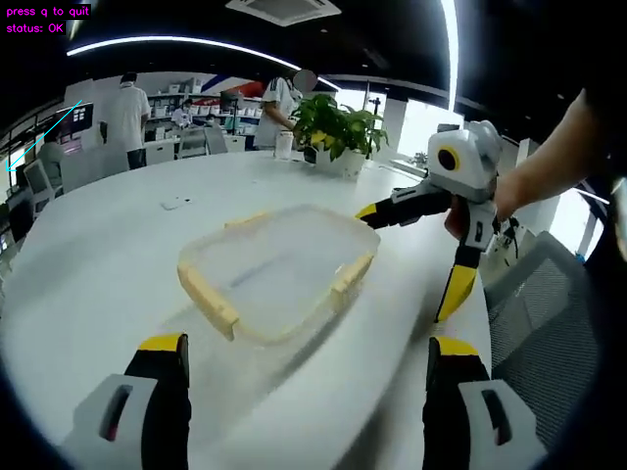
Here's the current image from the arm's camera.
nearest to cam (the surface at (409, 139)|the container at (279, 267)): The container at (279, 267).
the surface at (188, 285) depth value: 115 mm.
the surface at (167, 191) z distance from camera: 429 mm.
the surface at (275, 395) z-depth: 122 mm.
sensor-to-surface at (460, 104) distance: 3475 mm.
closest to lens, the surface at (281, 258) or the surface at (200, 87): The surface at (281, 258).
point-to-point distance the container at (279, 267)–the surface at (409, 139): 5970 mm.
